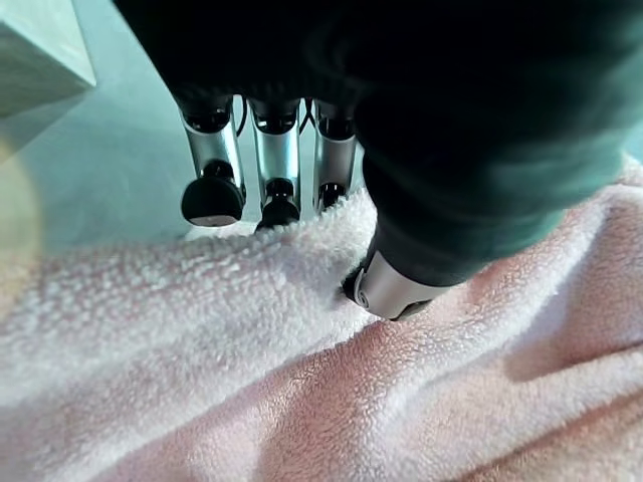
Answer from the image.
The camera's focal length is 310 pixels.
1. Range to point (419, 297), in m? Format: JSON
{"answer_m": 0.080}
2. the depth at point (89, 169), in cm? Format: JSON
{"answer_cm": 18.1}
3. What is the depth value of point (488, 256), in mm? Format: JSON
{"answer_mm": 71}
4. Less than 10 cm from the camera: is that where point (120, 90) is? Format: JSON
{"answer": false}
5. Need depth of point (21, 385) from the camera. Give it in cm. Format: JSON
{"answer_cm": 11.5}
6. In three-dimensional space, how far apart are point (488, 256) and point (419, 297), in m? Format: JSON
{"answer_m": 0.019}
